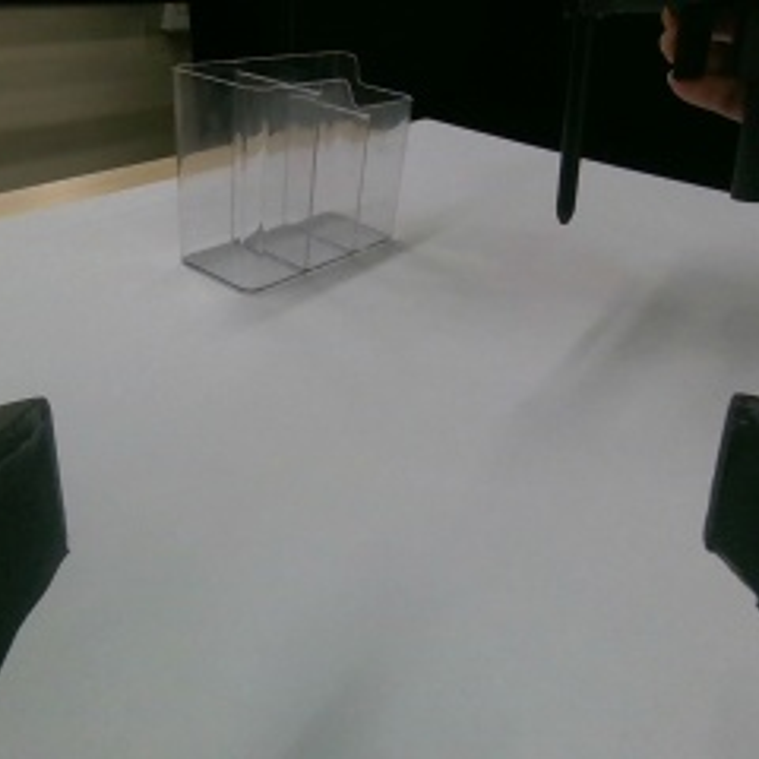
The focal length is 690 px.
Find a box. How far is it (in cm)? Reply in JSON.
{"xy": [295, 175], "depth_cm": 33.8}
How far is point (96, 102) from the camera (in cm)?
164.4
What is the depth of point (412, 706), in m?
0.17
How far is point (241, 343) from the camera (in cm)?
31.3
